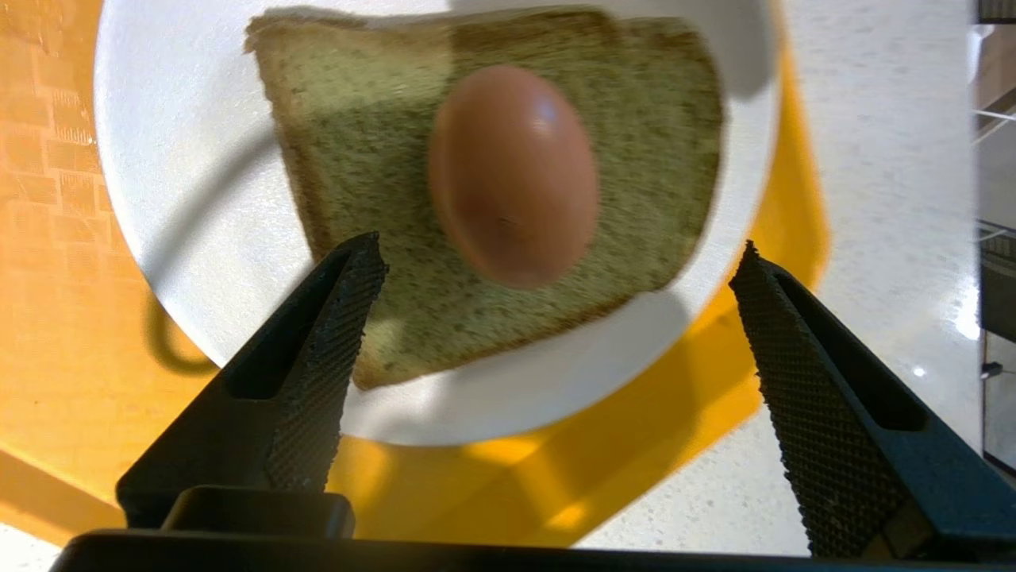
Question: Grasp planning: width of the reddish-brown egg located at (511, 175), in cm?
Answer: approximately 4.4 cm

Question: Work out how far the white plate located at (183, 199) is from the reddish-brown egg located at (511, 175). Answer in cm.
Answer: approximately 8.9 cm

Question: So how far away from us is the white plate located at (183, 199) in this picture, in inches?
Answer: approximately 5.4 in

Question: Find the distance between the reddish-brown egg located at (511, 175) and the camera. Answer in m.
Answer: approximately 0.123 m

